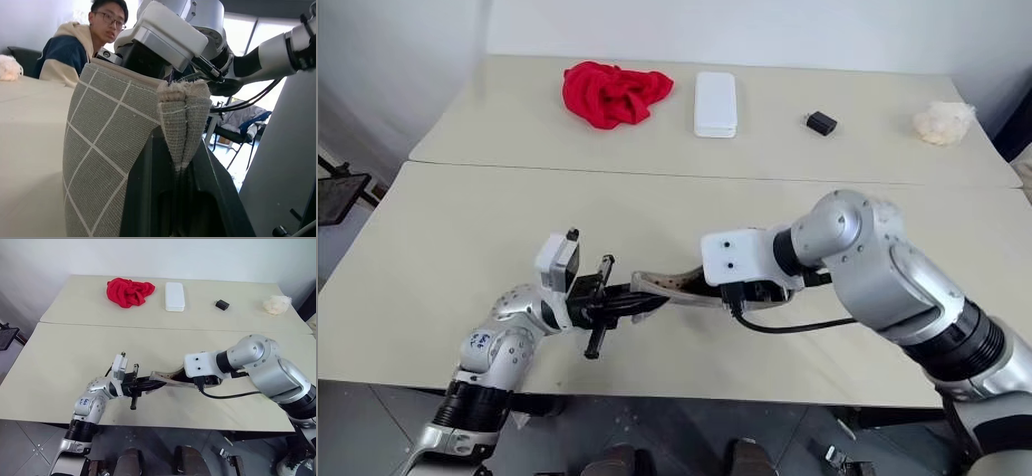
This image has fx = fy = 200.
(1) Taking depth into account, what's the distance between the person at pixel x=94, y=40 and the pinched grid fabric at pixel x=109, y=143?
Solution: 92.4 cm
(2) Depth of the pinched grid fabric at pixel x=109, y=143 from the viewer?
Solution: 12.3 cm
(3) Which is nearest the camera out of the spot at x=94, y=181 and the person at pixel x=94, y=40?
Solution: The spot at x=94, y=181
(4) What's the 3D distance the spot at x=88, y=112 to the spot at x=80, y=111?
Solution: 1.4 cm
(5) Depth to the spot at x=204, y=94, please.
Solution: 6.6 cm
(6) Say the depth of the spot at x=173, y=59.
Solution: 13.5 cm
